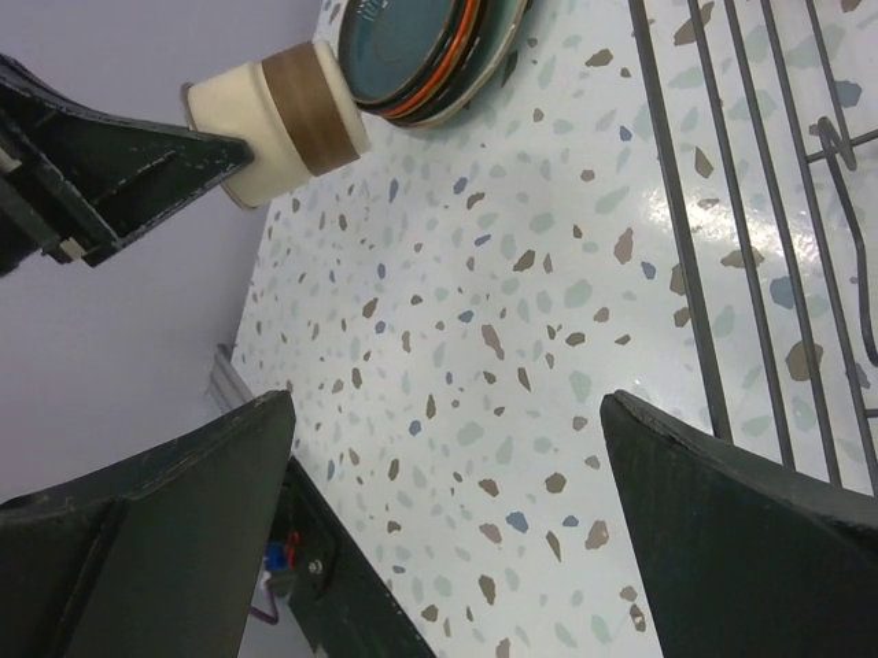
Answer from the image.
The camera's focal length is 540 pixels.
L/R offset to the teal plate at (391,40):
left 4.6 cm
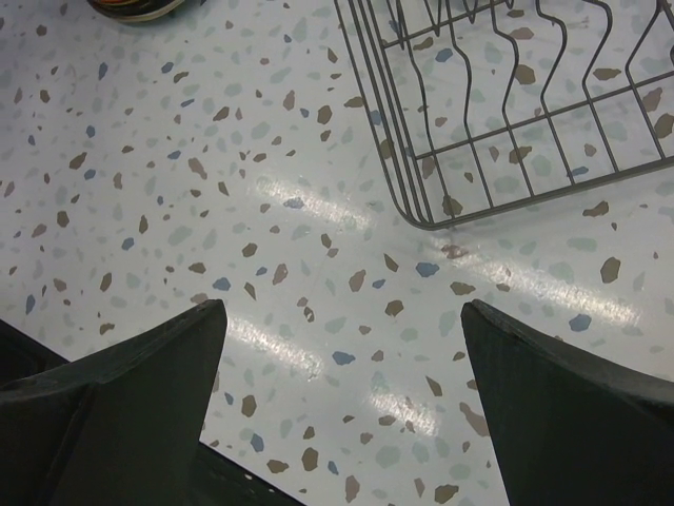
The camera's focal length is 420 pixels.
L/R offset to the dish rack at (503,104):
right 13.4 cm
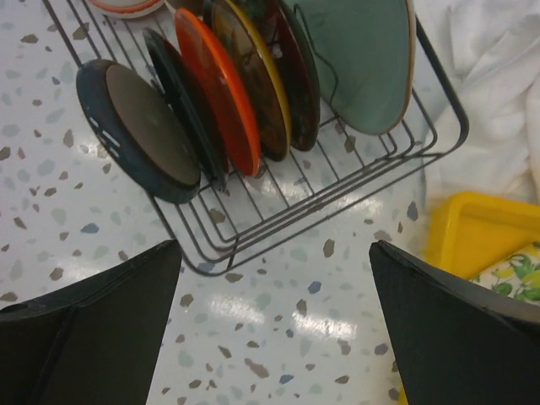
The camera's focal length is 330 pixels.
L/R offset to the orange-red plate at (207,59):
left 4.8 cm
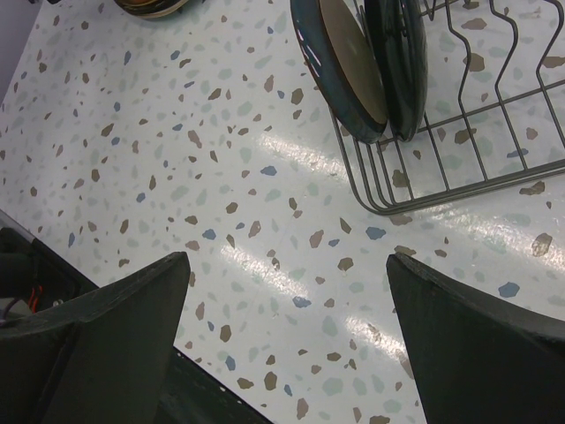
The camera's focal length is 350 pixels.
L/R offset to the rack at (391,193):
right 10.0 cm
